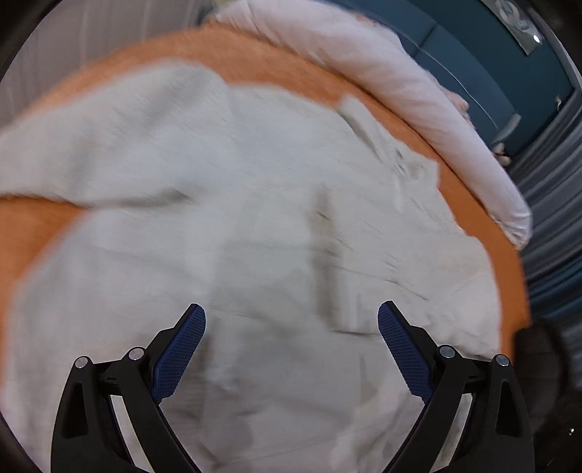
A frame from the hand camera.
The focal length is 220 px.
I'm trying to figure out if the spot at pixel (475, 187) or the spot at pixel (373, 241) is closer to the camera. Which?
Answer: spot at pixel (373, 241)
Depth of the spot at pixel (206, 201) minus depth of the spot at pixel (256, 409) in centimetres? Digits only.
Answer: 7.6
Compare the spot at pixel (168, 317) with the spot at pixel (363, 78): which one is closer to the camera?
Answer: spot at pixel (168, 317)
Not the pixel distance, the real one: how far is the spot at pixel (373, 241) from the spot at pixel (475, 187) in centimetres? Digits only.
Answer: 73.2
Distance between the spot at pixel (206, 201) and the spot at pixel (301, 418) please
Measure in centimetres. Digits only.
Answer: 18.9
